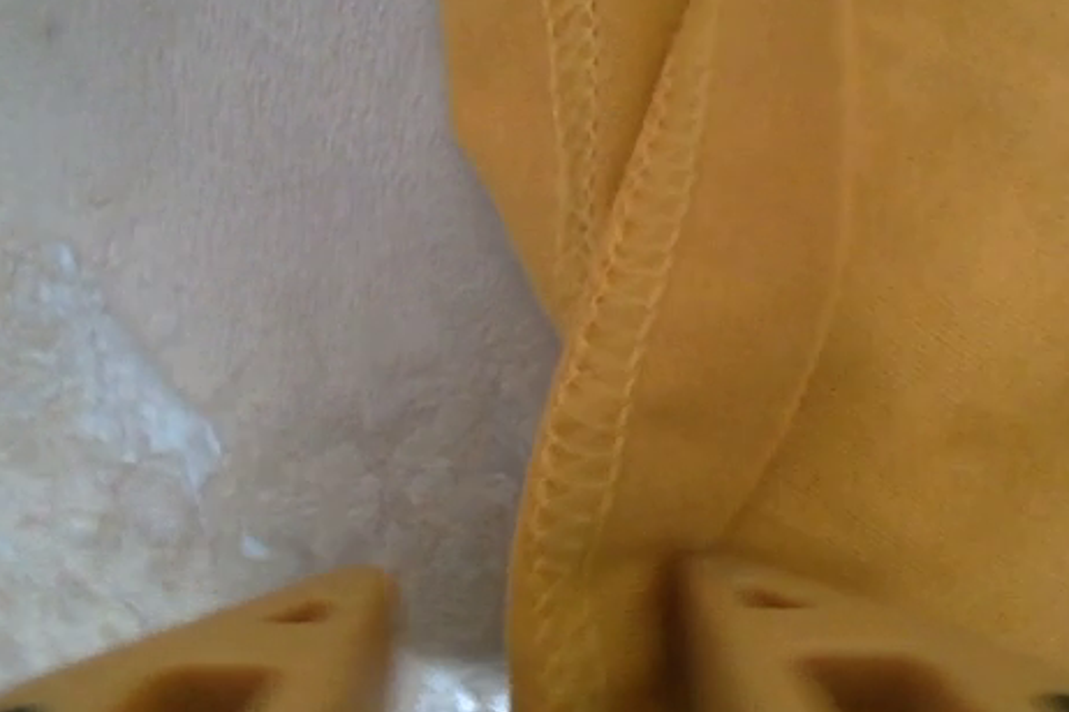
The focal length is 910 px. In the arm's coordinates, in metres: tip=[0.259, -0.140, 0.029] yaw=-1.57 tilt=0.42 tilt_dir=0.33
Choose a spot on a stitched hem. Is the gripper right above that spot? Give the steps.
Stitched hem: at (602, 417)
Going straight down, the gripper lands at: (530, 600)
Error right in the image ≈ 0.008 m
Error up in the image ≈ 0.021 m
Image right, in the arm's axes = (cos(yaw), sin(yaw)) = (cos(-1.57), sin(-1.57)) = (0.001, -1.000)
Image up, in the arm's axes = (-sin(yaw), cos(yaw)) = (1.000, 0.001)
Move = error right · image right + error up · image up = 0.008 · (0.001, -1.000) + 0.021 · (1.000, 0.001) = (0.021, -0.008) m
Target = tip + move = (0.259, -0.140) + (0.021, -0.008) = (0.280, -0.148) m
Length of the move = √(0.021² + (-0.008)²) = 0.022 m
Lined up (within 0.02 m)? 0.022 ≥ 0.02, so no
